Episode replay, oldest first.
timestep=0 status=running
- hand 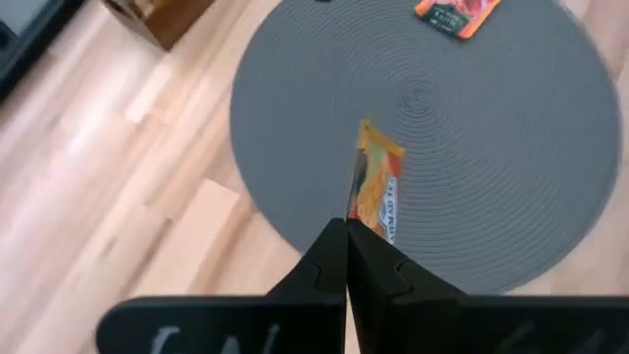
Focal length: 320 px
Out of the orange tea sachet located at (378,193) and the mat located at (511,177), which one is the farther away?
Out of the orange tea sachet located at (378,193) and the mat located at (511,177), the one further from the camera is the mat.
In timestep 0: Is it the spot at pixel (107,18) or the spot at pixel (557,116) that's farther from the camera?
Seen from the camera, of the spot at pixel (107,18) and the spot at pixel (557,116) the further one is the spot at pixel (107,18).
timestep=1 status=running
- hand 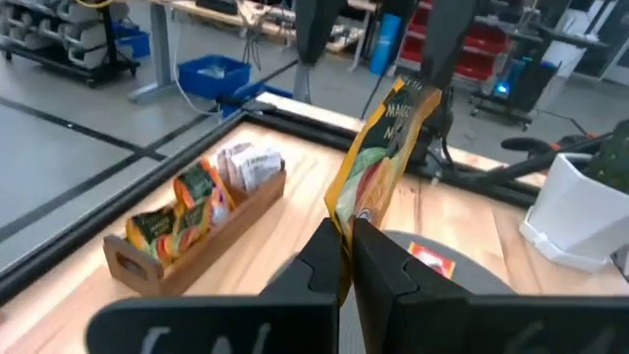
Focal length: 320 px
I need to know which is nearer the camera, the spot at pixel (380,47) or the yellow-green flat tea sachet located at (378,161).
Looking at the spot at pixel (380,47) and the yellow-green flat tea sachet located at (378,161), what sits nearer the lens is the yellow-green flat tea sachet located at (378,161).
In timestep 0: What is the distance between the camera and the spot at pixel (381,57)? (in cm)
Relative to the camera, the spot at pixel (381,57) sits at a depth of 33.0 cm.
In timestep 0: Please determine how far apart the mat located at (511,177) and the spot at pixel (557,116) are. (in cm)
The straight-line distance between the mat located at (511,177) and the spot at pixel (557,116) is 7.9 cm.
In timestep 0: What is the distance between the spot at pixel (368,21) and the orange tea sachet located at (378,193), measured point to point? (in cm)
The straight-line distance between the spot at pixel (368,21) and the orange tea sachet located at (378,193) is 26.7 cm.
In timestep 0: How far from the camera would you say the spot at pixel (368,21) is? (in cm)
The distance between the lens and the spot at pixel (368,21) is 34.2 cm.
